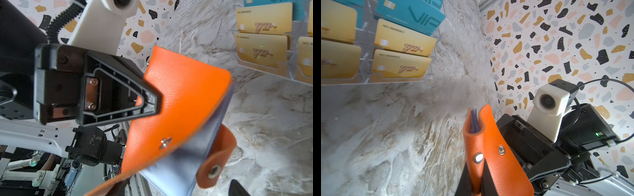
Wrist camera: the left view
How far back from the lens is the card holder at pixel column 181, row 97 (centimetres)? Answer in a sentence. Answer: The distance between the lens and the card holder at pixel column 181, row 97 is 10.5 centimetres.
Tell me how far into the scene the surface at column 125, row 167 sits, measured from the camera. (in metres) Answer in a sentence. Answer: Measured from the camera, the surface at column 125, row 167 is 0.129 metres away.
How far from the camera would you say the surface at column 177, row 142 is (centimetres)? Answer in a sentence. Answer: Measured from the camera, the surface at column 177, row 142 is 9.7 centimetres away.
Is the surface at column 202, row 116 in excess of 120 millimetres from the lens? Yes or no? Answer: No
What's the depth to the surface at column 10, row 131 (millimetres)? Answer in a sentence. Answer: Along the camera's viewing axis, the surface at column 10, row 131 is 376 millimetres out.
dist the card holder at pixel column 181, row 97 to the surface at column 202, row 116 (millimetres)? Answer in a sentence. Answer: The card holder at pixel column 181, row 97 and the surface at column 202, row 116 sit about 21 millimetres from each other.
